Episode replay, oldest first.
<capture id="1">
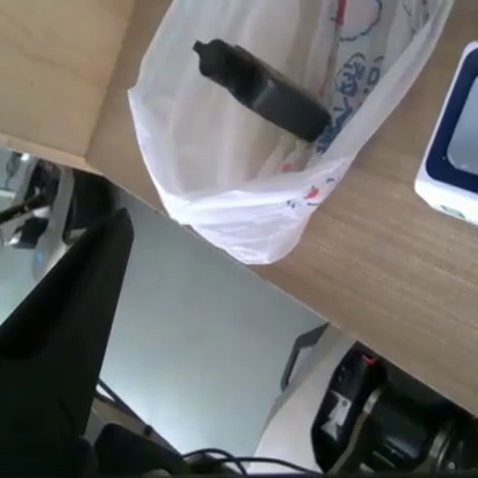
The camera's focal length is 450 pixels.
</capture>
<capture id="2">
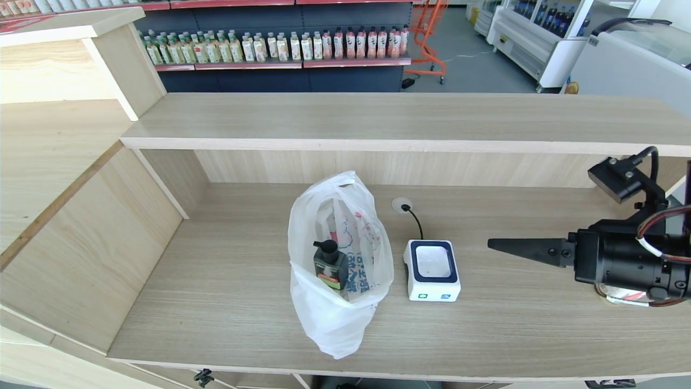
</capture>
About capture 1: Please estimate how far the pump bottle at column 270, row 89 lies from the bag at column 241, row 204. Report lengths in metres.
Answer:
0.102
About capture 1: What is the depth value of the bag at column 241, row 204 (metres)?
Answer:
0.348
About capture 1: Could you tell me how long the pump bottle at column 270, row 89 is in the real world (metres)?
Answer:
0.141
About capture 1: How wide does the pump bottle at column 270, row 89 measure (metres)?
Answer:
0.037
